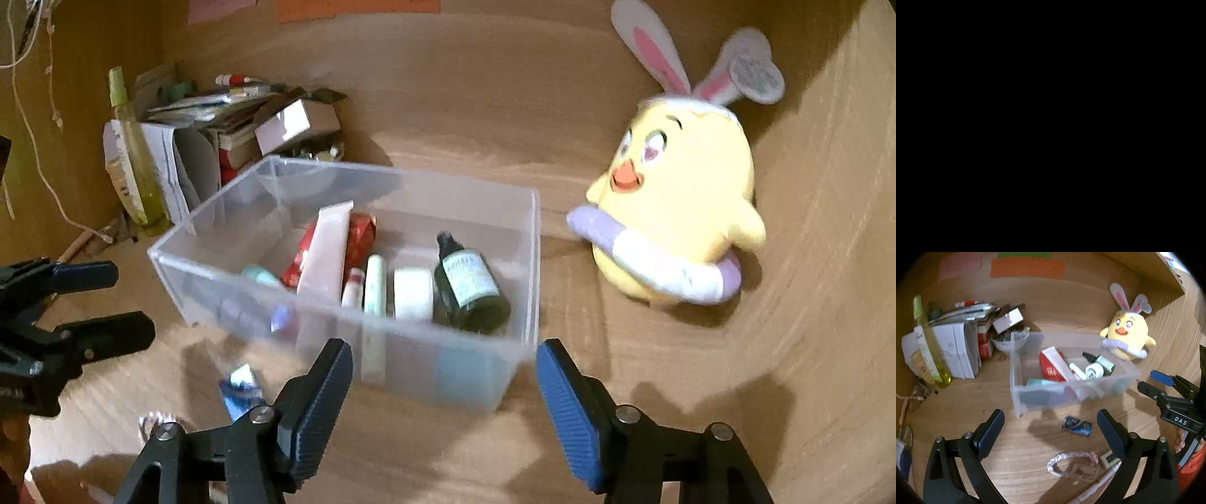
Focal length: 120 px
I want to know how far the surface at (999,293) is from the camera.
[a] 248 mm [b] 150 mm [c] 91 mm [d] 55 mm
a
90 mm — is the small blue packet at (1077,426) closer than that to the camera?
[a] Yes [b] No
b
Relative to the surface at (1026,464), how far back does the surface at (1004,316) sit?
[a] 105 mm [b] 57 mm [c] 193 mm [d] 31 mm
a
